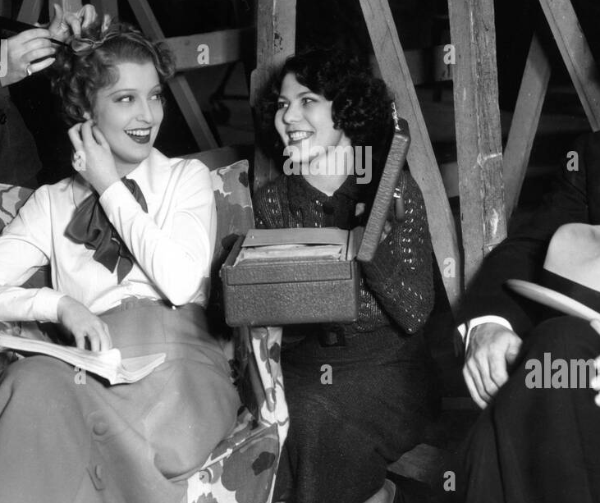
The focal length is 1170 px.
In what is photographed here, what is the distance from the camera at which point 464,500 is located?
9.31 ft

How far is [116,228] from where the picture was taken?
10.6 feet

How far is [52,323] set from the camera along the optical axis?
11.5ft

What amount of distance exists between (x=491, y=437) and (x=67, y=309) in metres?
1.18

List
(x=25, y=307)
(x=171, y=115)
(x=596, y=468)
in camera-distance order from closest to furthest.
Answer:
(x=596, y=468)
(x=25, y=307)
(x=171, y=115)

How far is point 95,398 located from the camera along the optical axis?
9.85 feet

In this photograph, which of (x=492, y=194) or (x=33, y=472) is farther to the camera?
(x=492, y=194)

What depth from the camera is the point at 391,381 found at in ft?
11.8

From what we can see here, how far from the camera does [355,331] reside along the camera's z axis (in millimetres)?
3605

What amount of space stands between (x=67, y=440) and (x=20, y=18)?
234 centimetres

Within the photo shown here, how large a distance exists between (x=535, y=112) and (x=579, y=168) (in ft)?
1.74

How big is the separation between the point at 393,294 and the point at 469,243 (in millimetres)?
406

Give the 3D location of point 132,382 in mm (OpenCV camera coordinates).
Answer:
(-438, 343, 3086)

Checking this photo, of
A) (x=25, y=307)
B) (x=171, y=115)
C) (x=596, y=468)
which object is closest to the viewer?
(x=596, y=468)

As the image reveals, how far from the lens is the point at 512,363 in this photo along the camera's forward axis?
3.04 meters

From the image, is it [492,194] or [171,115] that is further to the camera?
[171,115]

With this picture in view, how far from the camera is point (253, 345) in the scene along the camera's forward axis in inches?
131

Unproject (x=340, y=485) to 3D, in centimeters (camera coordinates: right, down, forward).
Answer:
(12, 70, 354)

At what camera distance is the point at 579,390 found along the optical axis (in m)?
2.74

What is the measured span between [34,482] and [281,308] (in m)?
0.76

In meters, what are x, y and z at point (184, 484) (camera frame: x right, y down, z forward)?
(-0.30, 0.61, 3.11)

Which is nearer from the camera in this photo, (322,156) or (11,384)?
(11,384)

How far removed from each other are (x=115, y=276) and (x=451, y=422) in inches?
70.7
